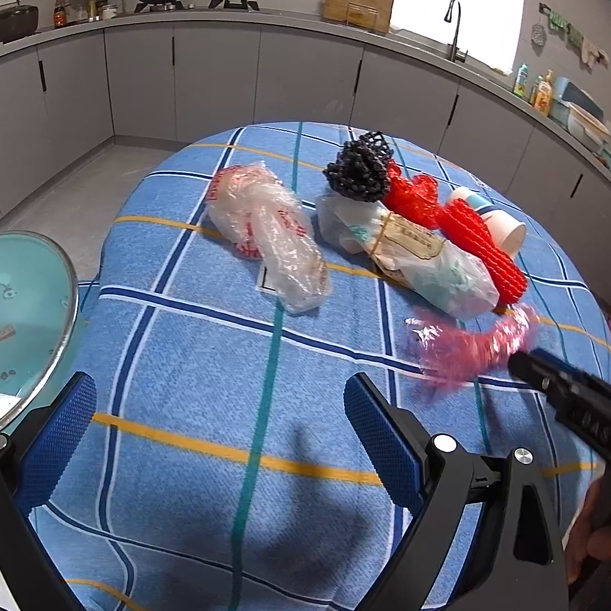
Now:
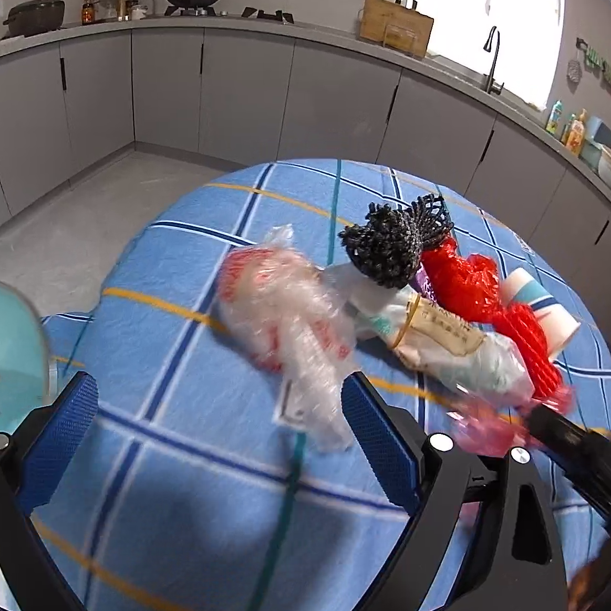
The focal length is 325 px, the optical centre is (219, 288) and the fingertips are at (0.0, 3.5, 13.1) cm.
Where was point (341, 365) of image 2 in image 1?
[299, 242]
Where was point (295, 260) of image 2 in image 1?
[261, 171]
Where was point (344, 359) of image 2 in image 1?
[302, 237]
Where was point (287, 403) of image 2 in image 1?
[265, 279]
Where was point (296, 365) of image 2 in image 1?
[267, 245]
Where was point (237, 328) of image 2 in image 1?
[220, 221]
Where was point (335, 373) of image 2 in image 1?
[296, 248]
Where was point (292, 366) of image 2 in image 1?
[264, 247]
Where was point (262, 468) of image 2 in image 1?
[250, 320]
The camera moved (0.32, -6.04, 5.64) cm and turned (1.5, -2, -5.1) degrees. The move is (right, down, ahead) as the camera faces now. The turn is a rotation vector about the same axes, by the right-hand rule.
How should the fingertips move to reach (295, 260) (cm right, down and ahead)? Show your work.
Same point in image 1: (261, 171)
Lens distortion: too large to triangulate
Estimated depth ≈ 16.4 cm
Right of the camera = (x − centre x) × depth ÷ focal length = (295 − 219) × 16.4 ÷ 325 = 3.8 cm
Down from the camera = (y − centre y) × depth ÷ focal length = (260 − 288) × 16.4 ÷ 325 = -1.4 cm
From the fingertips = (right, down, depth) − fingertips = (3.8, -1.4, 16.4) − (0.0, 3.5, 13.1) = (3.8, -4.9, 3.3) cm
Between the fingers? no
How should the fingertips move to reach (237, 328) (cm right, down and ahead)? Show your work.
Same point in image 1: (220, 221)
Lens distortion: small
With the camera's turn undone = (220, 221) rotated by (-1.5, 2, 5.1) degrees = (237, 231)
Shift in y = 231 − 328 = -97 px
Pixels from centre = 231 − 288 = -57 px
Depth = (focal length × move down − pixels from centre × move ahead) ÷ shift = (325 × (-6.04) − (-57) × 5.64) ÷ (-97) = (-1963 − (-321.48)) ÷ (-97) = -1641.52 ÷ (-97) = 16.9 cm
Right of the camera = (x − centre x) × depth ÷ focal length = (237 − 219) × 16.9 ÷ 325 = 0.9 cm
Down from the camera = (y − centre y) × depth ÷ focal length = (328 − 288) × 16.9 ÷ 325 = 2.1 cm
From the fingertips = (right, down, depth) − fingertips = (0.9, 2.1, 16.9) − (0.0, 3.5, 13.1) = (0.9, -1.4, 3.8) cm
Between the fingers? no
